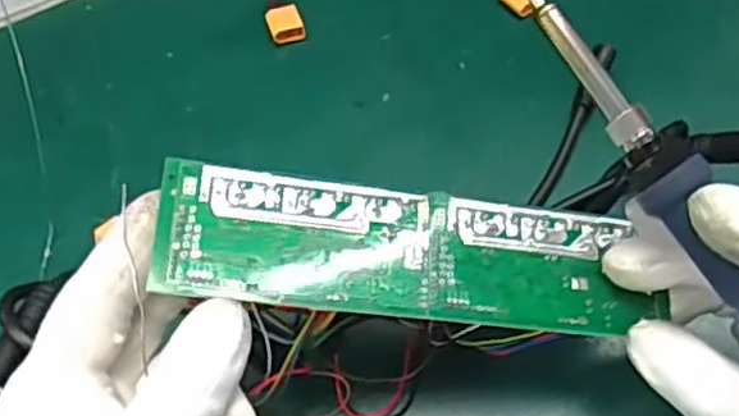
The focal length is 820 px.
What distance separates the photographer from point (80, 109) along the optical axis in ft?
1.377

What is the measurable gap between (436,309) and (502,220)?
1.61 inches

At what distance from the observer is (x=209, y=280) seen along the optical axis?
253 millimetres

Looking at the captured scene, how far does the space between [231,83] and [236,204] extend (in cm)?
16.6

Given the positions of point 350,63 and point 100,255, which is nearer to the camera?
point 100,255

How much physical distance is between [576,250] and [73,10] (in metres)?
0.308

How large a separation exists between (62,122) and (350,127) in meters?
0.144

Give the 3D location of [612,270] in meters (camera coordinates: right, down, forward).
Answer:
(0.081, 0.021, 0.267)

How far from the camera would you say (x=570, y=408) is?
0.326m

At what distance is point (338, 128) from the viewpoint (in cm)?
39.8

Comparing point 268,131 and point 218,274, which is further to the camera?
point 268,131

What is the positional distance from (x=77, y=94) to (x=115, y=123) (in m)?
0.031

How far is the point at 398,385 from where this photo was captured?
33.3cm

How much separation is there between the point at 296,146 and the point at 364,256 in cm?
14.0

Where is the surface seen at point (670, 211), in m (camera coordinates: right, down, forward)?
(0.090, 0.001, 0.239)

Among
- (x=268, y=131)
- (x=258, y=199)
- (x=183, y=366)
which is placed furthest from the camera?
(x=268, y=131)

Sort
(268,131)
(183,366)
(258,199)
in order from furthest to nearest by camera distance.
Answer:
(268,131), (258,199), (183,366)

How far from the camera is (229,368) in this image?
0.786 ft

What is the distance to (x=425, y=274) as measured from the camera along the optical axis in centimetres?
26.7

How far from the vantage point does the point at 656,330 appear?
260mm

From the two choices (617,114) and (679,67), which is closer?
(617,114)

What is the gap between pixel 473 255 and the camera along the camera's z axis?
0.273 metres

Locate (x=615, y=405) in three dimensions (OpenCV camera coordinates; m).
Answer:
(0.101, 0.081, 0.324)
